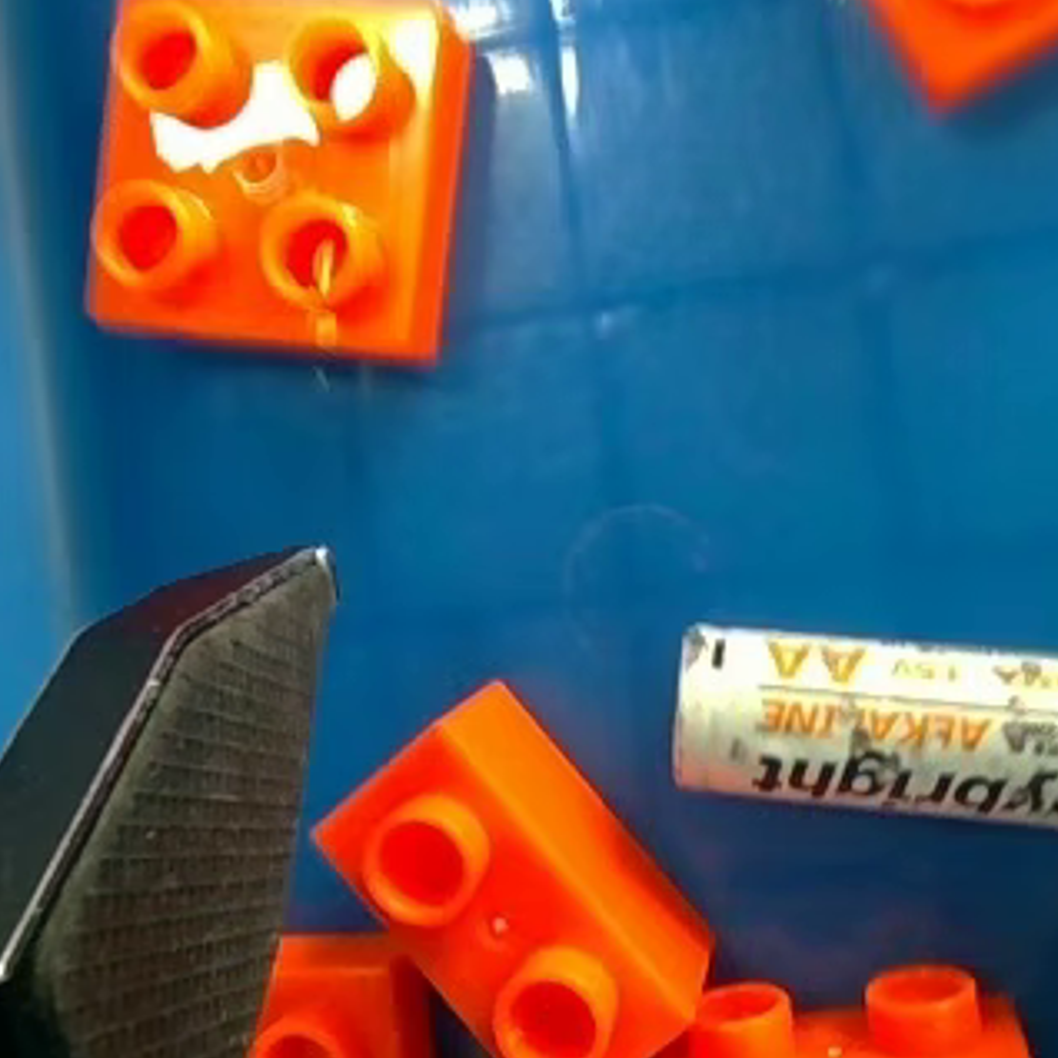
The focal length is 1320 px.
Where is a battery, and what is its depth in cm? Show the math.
Pixel: (979, 733)
Edges: (975, 819), (990, 653)
Span in pixels = √((990 - 975)² + (819 - 653)²) = 167 px
Physical span ≈ 1.4 cm
Distance = focal length · physical span / span in pixels = 1320 · 1.4 / 167 = 11.1 cm
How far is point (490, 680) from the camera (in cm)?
12.2
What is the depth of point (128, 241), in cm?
11.5
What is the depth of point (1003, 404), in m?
0.12
